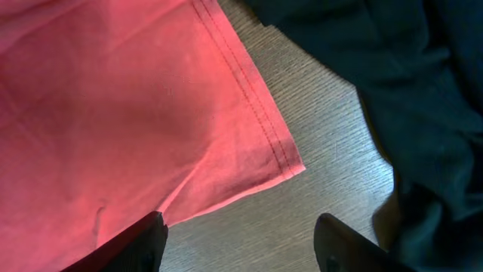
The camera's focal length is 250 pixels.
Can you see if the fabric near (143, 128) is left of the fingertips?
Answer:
Yep
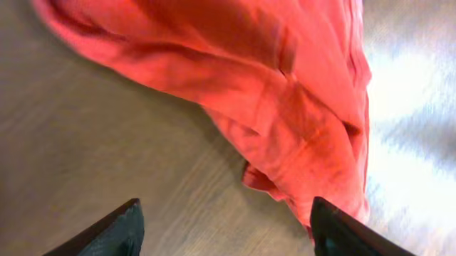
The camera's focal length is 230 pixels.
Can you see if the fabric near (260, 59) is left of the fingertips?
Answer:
Nope
